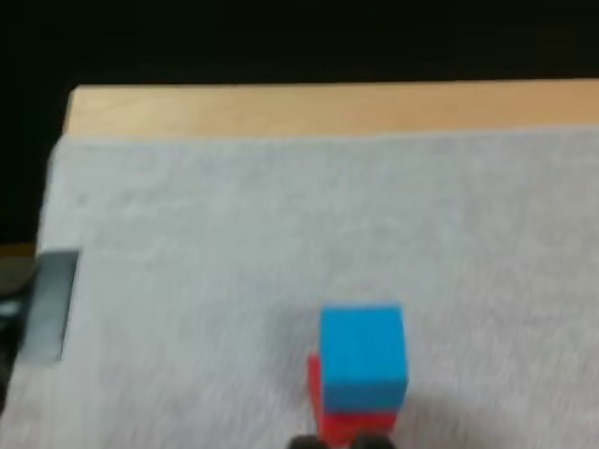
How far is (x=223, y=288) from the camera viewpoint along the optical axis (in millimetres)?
455

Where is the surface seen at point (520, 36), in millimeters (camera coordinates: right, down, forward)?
(169, -144, 585)

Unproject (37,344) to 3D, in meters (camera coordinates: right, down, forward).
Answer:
(-0.151, 0.069, 0.437)

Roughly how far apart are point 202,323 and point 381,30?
1.062 ft

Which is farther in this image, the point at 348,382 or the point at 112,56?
the point at 112,56

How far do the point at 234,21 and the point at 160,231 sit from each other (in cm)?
26.7

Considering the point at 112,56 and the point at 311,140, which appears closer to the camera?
the point at 311,140

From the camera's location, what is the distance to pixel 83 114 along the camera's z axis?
1.743 ft

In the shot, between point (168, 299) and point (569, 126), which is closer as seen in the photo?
point (168, 299)

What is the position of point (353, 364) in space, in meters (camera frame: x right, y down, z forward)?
(0.025, 0.065, 0.345)

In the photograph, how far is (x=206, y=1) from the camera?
2.171ft

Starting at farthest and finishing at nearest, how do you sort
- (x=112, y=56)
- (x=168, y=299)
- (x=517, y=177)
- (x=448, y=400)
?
(x=112, y=56)
(x=517, y=177)
(x=168, y=299)
(x=448, y=400)

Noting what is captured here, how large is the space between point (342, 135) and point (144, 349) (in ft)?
0.648

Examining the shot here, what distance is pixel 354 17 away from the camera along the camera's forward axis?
2.125ft

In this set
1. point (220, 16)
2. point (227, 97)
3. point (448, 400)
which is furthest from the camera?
point (220, 16)

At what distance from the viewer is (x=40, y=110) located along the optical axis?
86.9 cm

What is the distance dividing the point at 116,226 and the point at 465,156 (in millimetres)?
233

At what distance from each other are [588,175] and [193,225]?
0.260 meters

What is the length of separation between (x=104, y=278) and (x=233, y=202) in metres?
0.094

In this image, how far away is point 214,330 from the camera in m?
0.440

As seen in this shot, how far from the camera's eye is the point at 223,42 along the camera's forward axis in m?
0.696

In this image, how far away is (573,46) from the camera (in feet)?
1.904

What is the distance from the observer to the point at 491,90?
53.8 cm
